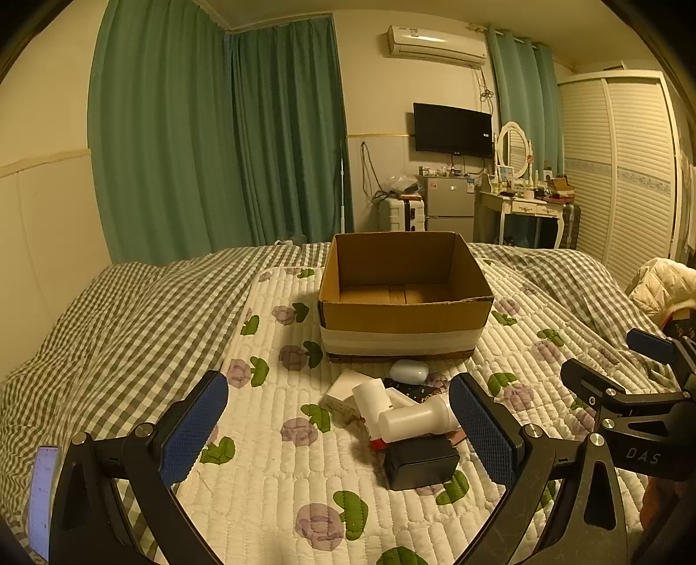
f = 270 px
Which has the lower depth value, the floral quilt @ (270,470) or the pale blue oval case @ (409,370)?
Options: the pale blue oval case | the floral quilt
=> the floral quilt
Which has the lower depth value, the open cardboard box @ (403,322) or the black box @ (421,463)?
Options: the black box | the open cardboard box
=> the black box
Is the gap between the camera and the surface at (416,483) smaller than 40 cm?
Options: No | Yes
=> Yes
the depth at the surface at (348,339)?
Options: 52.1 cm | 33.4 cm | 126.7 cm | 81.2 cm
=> 33.4 cm
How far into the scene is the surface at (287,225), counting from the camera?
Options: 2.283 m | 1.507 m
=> 2.283 m
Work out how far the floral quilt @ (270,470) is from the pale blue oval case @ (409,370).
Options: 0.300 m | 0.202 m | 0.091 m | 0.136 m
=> 0.202 m
